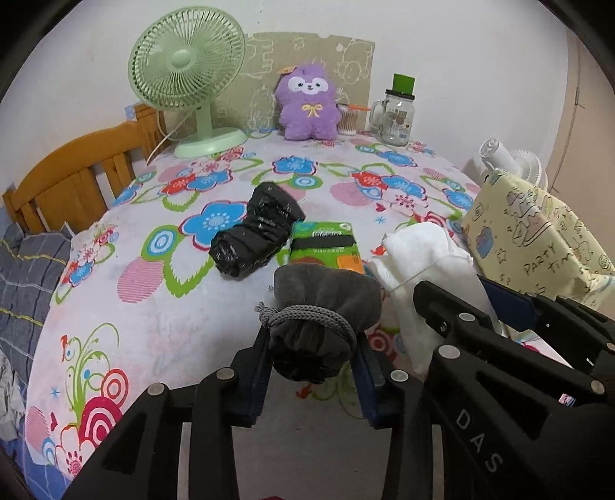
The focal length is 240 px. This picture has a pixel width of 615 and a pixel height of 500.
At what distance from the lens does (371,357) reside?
3.46 inches

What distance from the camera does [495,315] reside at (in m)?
0.103

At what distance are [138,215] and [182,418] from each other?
1.006ft

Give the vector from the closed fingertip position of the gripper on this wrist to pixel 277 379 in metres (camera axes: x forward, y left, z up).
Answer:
(0.009, 0.021, -0.036)

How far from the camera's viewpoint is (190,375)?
135mm

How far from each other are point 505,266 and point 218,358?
0.258 metres

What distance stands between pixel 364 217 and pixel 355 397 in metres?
0.198

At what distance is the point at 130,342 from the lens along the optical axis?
0.143 m

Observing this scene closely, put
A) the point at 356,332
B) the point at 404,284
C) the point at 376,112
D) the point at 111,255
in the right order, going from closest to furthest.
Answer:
the point at 356,332, the point at 404,284, the point at 111,255, the point at 376,112

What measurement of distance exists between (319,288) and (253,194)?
0.147 metres

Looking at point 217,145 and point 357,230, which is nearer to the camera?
point 357,230

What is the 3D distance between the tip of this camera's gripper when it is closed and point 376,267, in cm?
5.6

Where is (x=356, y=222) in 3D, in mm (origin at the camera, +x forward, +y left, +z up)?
(259, -53, 53)

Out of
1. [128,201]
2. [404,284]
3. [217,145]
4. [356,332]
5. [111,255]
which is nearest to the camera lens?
[356,332]

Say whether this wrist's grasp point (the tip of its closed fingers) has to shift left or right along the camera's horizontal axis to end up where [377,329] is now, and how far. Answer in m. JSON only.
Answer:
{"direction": "right", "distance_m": 0.050}

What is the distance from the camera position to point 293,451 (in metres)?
0.107

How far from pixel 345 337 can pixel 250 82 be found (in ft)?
2.125

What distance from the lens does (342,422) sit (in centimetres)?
12.1

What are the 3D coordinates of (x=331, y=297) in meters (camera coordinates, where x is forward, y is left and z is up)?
(0.108, -0.010, -0.013)

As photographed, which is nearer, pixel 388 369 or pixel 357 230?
pixel 388 369

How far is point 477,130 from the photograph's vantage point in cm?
60.0

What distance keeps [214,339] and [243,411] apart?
105mm

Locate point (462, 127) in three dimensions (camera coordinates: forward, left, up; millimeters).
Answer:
(596, -542, 503)

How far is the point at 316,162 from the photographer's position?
37.5 centimetres

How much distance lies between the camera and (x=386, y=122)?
1.546ft

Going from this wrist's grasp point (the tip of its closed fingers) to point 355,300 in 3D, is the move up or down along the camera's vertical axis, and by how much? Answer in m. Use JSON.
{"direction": "up", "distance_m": 0.020}

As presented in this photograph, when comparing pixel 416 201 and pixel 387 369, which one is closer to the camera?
pixel 387 369
